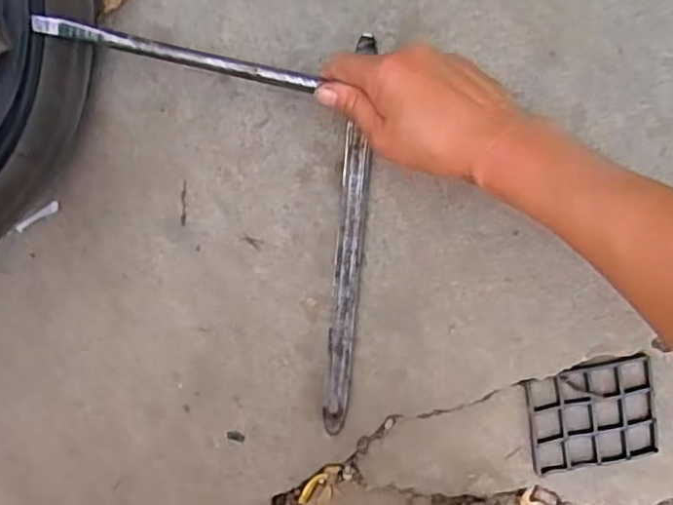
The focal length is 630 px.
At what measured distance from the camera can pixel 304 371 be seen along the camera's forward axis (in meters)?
0.482

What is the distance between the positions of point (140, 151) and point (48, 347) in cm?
17.2

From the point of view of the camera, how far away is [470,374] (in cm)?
47.5

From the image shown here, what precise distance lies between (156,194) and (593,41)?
0.327m

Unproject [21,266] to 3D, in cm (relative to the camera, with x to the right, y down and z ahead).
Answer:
(-24.1, 1.1, 48.8)

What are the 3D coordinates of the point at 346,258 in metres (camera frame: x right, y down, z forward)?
(0.007, 0.005, 0.460)

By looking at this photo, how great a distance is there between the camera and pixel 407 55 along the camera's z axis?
1.234 feet

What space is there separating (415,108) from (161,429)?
317 mm

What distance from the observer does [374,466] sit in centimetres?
49.7

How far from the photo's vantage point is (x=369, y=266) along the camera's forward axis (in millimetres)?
466

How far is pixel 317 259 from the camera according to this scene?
1.534 ft

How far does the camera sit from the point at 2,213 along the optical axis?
0.411 metres

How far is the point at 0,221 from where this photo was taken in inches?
16.19

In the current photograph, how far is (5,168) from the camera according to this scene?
0.406 metres

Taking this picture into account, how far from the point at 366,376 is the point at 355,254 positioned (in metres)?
0.096

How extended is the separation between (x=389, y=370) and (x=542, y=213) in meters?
0.194

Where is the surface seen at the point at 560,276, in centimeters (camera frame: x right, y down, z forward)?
(16.4, 1.7, 45.7)

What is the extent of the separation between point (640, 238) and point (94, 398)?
0.409 metres
